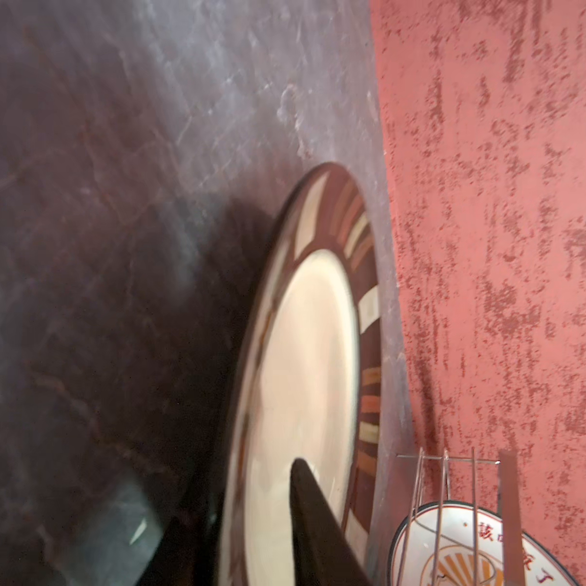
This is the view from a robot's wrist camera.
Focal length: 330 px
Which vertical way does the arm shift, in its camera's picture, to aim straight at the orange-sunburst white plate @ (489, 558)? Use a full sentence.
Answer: To be aimed dead at the orange-sunburst white plate @ (489, 558), I should move in my camera view down.
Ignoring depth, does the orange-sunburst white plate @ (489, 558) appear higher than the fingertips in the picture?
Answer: No.
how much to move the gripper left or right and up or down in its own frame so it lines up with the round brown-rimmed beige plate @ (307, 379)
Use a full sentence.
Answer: It's 2.8 centimetres right and 2.6 centimetres down in the gripper's frame.
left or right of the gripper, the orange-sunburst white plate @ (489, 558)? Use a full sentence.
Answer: Relative to the end effector, the orange-sunburst white plate @ (489, 558) falls on the right.
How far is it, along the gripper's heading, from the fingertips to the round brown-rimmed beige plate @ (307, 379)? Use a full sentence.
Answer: The remaining forward travel before the fingers are even with the round brown-rimmed beige plate @ (307, 379) is 6.9 centimetres.
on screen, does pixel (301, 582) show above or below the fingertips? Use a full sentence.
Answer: Pixel (301, 582) appears below the fingertips in the photo.
